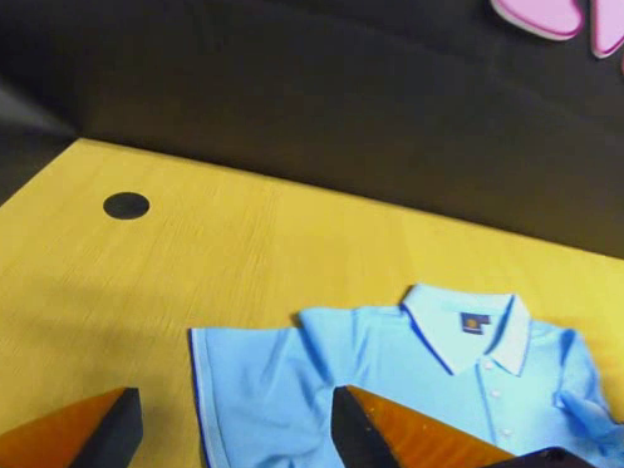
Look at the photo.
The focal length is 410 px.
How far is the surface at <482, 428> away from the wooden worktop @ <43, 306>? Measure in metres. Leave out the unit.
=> 0.410
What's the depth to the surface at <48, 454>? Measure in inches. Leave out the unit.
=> 3.1
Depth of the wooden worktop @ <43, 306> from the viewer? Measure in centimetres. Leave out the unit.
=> 28.5
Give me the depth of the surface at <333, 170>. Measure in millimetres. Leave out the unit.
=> 521
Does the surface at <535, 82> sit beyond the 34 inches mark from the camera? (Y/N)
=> N
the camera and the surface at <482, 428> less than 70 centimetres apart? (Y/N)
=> Y
